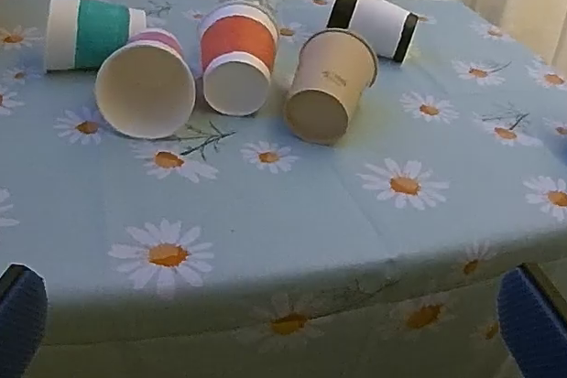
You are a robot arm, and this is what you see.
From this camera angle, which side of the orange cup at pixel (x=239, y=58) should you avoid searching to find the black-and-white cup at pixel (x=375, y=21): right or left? left
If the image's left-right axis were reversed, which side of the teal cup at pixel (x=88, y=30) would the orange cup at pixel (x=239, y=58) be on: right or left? left
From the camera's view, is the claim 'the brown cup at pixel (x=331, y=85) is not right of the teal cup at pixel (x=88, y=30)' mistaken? yes
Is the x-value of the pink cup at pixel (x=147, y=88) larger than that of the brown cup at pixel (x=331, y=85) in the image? no
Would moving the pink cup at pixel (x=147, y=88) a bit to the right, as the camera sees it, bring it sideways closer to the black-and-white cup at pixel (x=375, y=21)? yes
